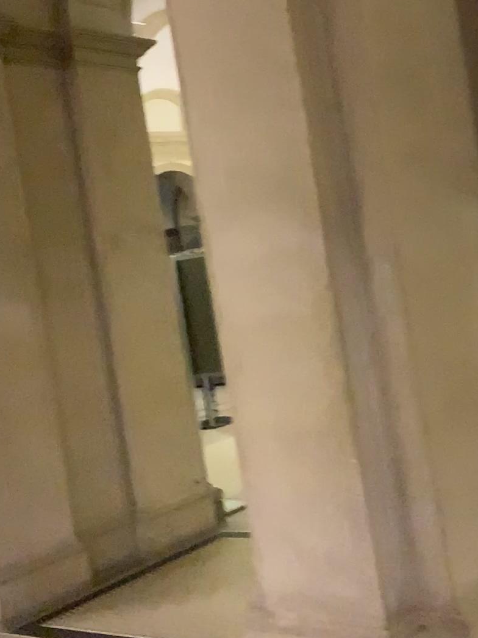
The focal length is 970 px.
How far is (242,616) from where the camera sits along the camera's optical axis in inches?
177

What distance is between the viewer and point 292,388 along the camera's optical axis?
353 centimetres

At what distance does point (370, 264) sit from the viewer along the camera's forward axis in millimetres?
3424

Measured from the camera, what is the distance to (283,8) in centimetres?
335

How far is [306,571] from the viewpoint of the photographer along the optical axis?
141 inches

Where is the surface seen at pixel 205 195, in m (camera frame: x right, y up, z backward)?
(-0.13, 0.47, -3.67)

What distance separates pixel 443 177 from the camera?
372 cm

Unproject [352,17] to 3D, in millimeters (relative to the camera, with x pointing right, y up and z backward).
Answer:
(402, 1076, -3401)

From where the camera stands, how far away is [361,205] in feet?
11.2

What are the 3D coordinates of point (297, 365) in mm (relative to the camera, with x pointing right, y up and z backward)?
(210, -165, -3508)

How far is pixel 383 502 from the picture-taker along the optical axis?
347 cm

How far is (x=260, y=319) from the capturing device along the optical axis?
3578 millimetres
